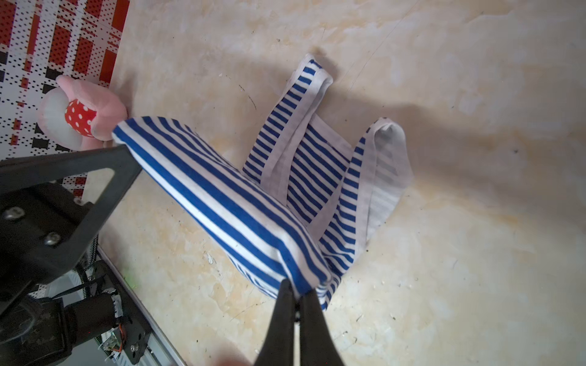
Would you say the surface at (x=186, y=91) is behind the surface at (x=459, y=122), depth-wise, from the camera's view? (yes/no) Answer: yes
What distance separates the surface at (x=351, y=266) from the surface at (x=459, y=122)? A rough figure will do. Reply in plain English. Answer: I get 0.15 metres.
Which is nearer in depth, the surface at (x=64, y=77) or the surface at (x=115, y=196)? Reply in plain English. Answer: Looks like the surface at (x=115, y=196).
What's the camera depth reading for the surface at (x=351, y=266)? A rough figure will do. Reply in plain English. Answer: Depth: 0.21 metres.
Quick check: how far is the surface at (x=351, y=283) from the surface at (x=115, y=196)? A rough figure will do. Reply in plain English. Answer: Looks like 0.21 metres.
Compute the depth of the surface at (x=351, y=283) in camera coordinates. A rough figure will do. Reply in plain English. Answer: It's 0.21 metres away.
